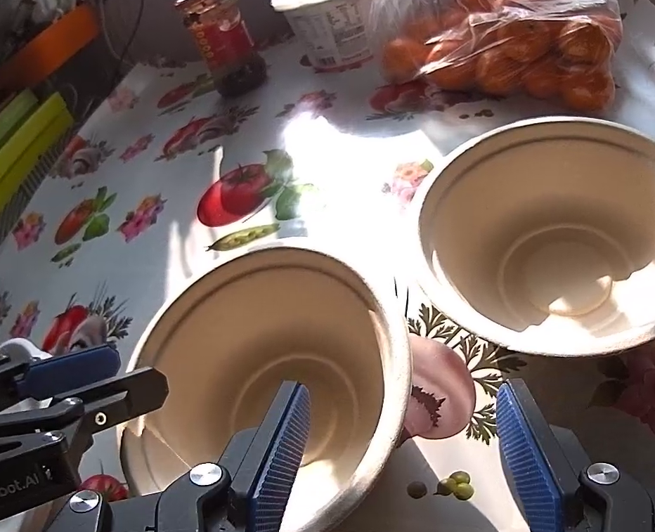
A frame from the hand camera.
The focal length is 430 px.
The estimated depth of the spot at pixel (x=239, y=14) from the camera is 42.0 cm.
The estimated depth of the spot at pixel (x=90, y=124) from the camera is 55.5 cm.
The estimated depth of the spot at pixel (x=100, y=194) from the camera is 44.7 cm.
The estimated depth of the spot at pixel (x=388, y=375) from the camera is 14.0 cm.
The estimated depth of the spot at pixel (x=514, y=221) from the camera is 20.1 cm.
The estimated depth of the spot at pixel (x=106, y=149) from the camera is 54.6 cm.
